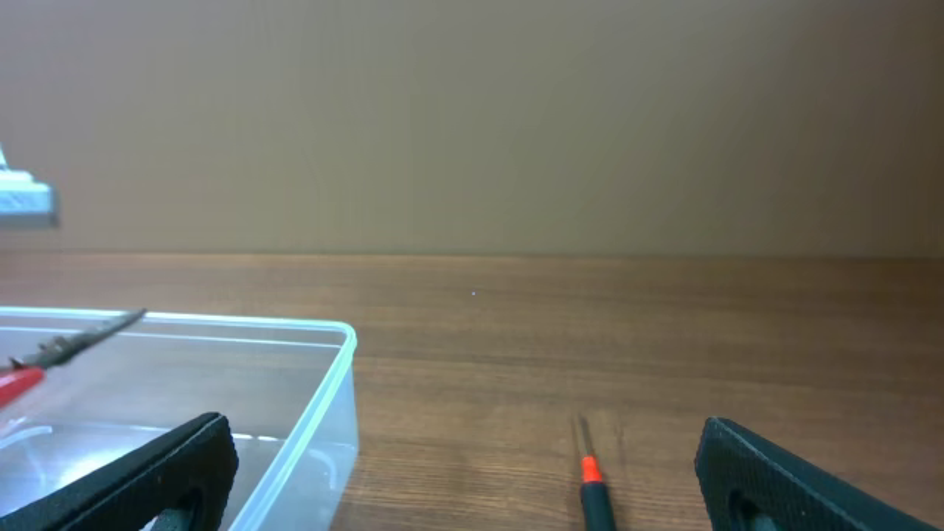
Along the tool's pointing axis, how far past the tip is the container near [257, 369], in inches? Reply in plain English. In the pointing direction, the distance still to close between the jaws and the container near [257, 369] is 8.1 in.
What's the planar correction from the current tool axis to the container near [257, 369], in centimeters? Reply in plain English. Aligning the claw with the container near [257, 369] in the gripper's frame takes 15.2 cm left and 14.0 cm down.
